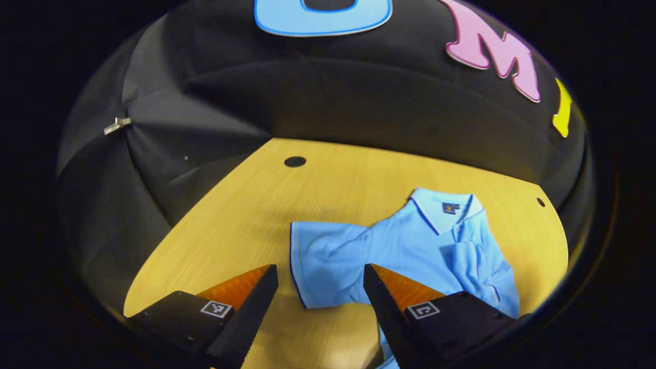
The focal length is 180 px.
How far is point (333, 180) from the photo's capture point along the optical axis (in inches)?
14.34

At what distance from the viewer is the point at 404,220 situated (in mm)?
277

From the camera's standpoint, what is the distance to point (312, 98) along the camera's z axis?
400 millimetres

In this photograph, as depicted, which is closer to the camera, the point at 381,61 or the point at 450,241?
the point at 450,241

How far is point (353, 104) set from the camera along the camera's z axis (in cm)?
39.4

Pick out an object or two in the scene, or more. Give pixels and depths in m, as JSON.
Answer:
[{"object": "shirt", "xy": [414, 251], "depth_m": 0.226}, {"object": "table", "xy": [323, 189], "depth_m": 0.340}]

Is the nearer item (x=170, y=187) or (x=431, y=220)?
(x=431, y=220)

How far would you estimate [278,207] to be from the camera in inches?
11.56

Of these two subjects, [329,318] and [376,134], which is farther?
[376,134]

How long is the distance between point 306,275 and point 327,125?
0.41 meters

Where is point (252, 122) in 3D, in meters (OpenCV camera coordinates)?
(-0.230, -0.219, 0.491)

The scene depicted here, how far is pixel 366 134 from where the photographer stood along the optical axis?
1.503 feet

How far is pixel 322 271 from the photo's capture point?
0.20m

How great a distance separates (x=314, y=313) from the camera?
14.8 centimetres

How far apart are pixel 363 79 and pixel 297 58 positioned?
0.16 meters

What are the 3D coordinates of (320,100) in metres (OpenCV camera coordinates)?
(-0.017, -0.237, 0.401)

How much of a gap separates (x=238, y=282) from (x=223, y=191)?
27.4 centimetres

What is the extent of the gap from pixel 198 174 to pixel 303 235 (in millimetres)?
467
